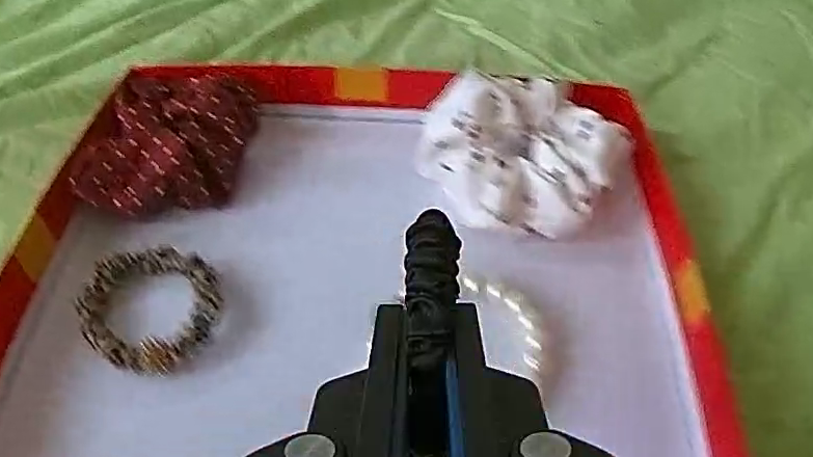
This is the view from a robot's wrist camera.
Input: Could you work out how the red-rimmed white tray located at (37, 423) must move to reach the white scrunchie located at (527, 160), in terms of the camera's left/right, up/down and forward/back? In metres, please. Use signs: + is right and up and forward.
Output: (0.183, 0.095, 0.084)
Input: In comparison with the white scrunchie located at (527, 160), is the dark red scrunchie located at (175, 136) positioned left or right in the photo?
Output: left
Input: To land on the dark red scrunchie located at (175, 136), should the red-rimmed white tray located at (37, 423) move up or down on screen?
Output: up
Input: Quick one: the white scrunchie located at (527, 160) wider than 0.2 meters?
Output: No
